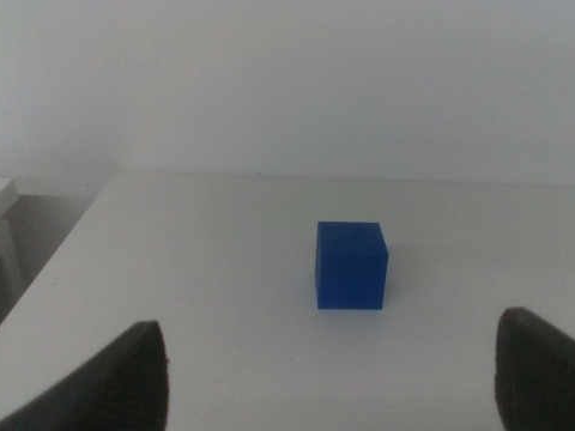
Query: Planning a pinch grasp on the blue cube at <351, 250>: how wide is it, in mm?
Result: A grasp on the blue cube at <351, 250> requires a jaw opening of about 51 millimeters.
